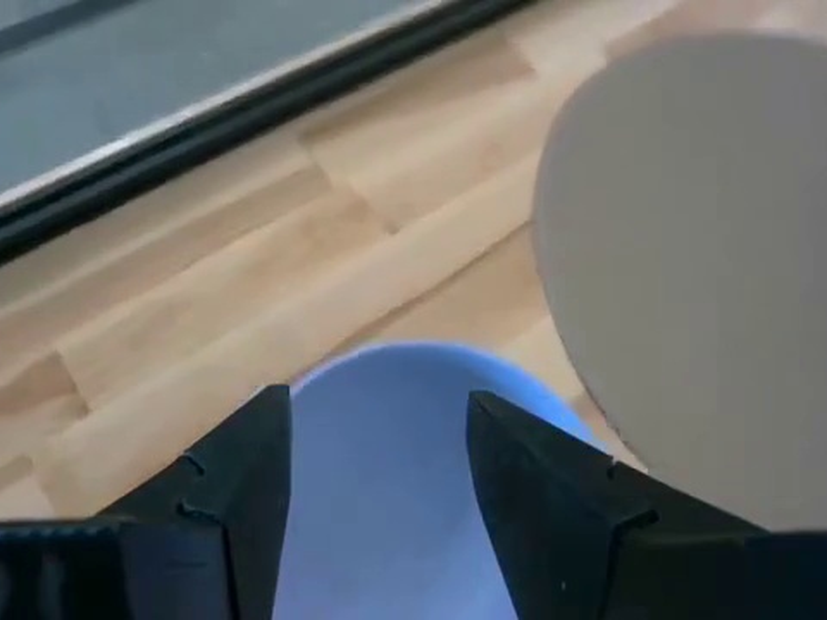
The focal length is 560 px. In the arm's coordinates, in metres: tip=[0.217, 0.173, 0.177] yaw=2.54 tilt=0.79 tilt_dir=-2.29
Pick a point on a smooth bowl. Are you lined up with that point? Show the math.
Smooth bowl: at (381, 465)
Where the gripper would land if lowered vertically: (323, 499)
Error right in the image ≈ 0.025 m
Error up in the image ≈ 0.015 m
Image right, in the arm's axes = (cos(yaw), sin(yaw)) = (cos(2.54), sin(2.54)) = (-0.824, 0.566)
Image up, in the arm's axes = (-sin(yaw), cos(yaw)) = (-0.566, -0.824)
Move = error right · image right + error up · image up = 0.025 · (-0.824, 0.566) + 0.015 · (-0.566, -0.824) = (-0.029, 0.002) m
Goal = tip + move = (0.217, 0.173) + (-0.029, 0.002) = (0.188, 0.175) m
Distance to move = √((-0.029)² + 0.002²) = 0.029 m
Lined up (within 0.02 m)? 0.029 ≥ 0.02, so no
